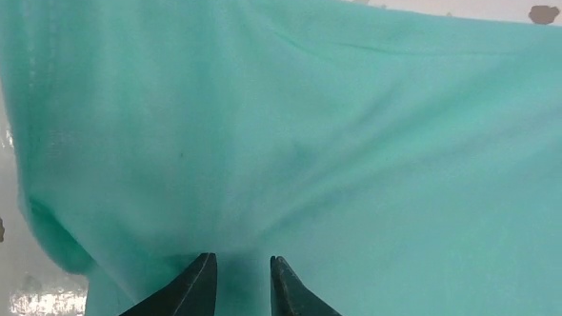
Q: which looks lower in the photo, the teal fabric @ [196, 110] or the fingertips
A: the fingertips
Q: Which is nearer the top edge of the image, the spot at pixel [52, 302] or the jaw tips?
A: the jaw tips
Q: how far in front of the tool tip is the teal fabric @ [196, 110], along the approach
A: 5.2 centimeters
